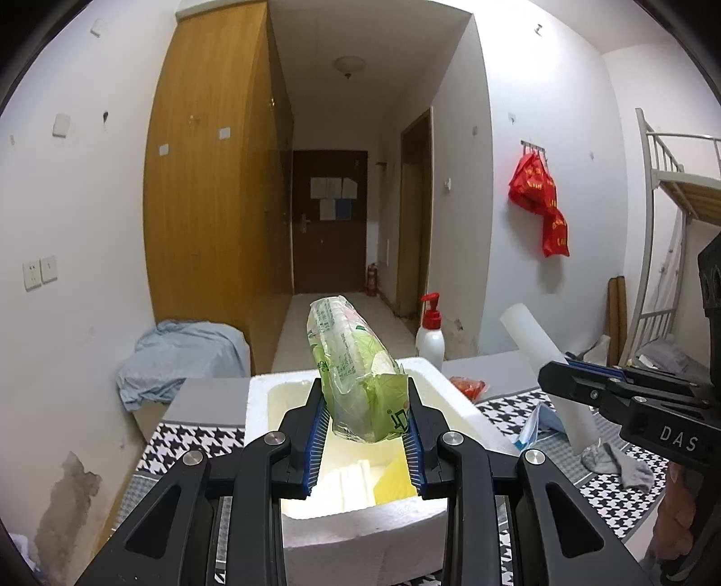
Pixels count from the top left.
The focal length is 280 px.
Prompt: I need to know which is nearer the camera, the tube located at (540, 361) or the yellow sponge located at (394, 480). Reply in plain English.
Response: Looking at the tube located at (540, 361) and the yellow sponge located at (394, 480), the camera sits closer to the tube.

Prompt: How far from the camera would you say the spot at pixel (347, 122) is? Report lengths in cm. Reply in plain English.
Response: The spot at pixel (347, 122) lies at roughly 324.9 centimetres from the camera.

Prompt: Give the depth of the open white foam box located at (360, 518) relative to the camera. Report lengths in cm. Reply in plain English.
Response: Along the camera's viewing axis, the open white foam box located at (360, 518) is 11.6 centimetres out.

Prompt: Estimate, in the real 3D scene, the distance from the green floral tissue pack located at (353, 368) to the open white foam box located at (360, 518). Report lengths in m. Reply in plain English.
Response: The green floral tissue pack located at (353, 368) and the open white foam box located at (360, 518) sit about 0.086 metres from each other.

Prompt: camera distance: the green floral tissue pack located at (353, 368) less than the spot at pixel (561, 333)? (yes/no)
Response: Yes

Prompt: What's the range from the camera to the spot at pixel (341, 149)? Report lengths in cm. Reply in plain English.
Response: Looking through the camera, the spot at pixel (341, 149) is about 337.8 centimetres away.

